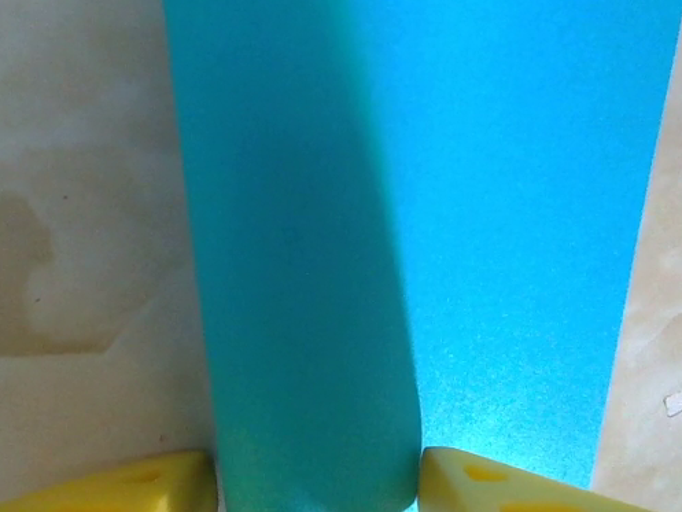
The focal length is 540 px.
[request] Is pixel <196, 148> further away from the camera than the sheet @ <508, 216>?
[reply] no
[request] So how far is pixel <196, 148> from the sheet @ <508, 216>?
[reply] Just about 5.4 centimeters.
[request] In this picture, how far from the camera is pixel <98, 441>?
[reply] Pixel <98, 441> sits about 7.9 centimeters away.
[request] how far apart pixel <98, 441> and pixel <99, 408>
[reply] The distance is about 0.6 centimeters.
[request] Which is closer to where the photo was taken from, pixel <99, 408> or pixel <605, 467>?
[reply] Pixel <99, 408> sits closer.
